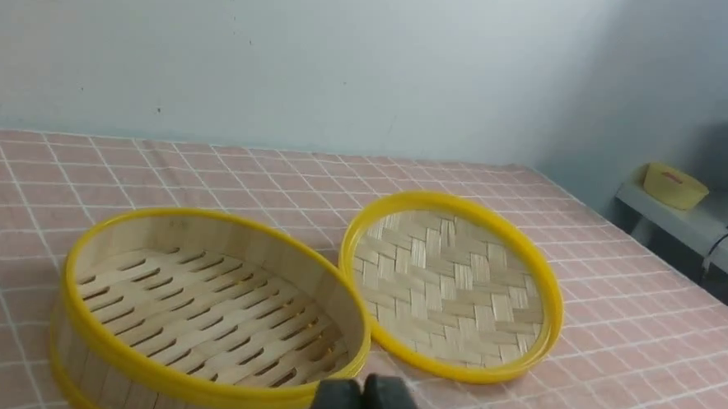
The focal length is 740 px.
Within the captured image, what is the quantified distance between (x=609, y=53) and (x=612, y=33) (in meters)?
0.037

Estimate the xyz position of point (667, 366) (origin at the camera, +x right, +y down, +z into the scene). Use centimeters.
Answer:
(33.1, 17.8, 82.6)

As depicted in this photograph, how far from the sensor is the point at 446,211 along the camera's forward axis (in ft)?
2.537

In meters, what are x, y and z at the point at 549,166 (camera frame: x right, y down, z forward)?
(0.323, -0.065, 1.320)

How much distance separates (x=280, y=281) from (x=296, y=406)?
6.14 inches

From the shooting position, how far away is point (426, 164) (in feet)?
3.683

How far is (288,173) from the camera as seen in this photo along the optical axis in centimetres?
90.5

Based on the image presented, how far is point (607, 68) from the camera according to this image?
125.4 centimetres

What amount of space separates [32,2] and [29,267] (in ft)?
0.929

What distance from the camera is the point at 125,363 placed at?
1.413ft

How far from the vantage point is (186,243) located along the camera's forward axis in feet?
2.005

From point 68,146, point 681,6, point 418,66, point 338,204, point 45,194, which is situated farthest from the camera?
point 681,6

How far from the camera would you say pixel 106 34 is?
0.762 metres

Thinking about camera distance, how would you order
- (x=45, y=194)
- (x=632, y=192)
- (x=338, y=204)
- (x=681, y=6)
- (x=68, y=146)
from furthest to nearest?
(x=632, y=192) → (x=681, y=6) → (x=338, y=204) → (x=68, y=146) → (x=45, y=194)

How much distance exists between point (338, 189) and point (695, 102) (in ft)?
2.842

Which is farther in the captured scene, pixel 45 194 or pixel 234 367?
pixel 45 194

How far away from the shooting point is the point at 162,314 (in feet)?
1.737

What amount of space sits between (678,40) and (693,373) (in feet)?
2.256

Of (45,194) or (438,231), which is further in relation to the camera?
(438,231)

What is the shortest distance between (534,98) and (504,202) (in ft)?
0.676

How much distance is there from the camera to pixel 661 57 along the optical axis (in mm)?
1316

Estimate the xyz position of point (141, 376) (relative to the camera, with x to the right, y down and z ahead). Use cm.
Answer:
(-13.1, 10.1, 42.9)

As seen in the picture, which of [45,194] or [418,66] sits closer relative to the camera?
[45,194]
